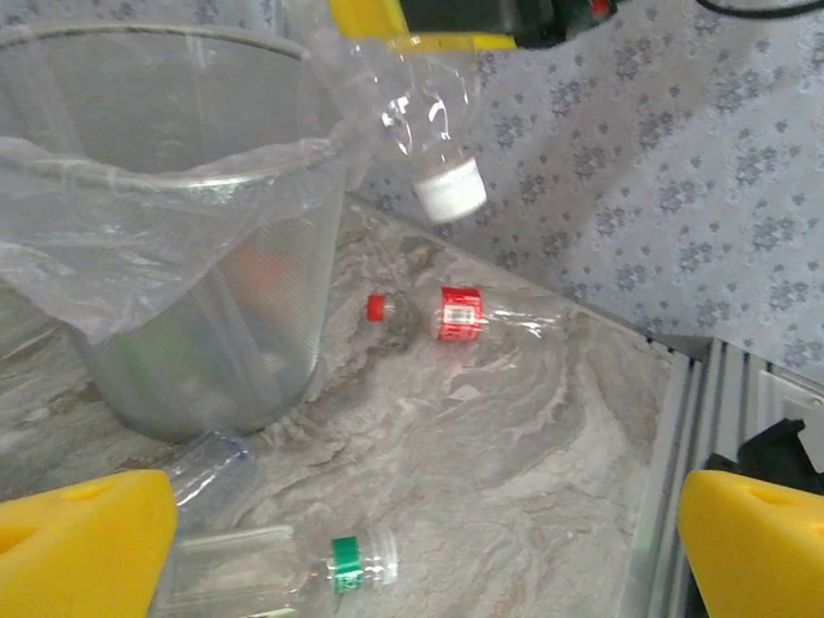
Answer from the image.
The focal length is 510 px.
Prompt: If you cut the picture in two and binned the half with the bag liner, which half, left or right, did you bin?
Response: left

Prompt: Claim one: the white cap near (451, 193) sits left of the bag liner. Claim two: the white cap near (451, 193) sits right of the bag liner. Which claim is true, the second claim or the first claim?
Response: the second claim

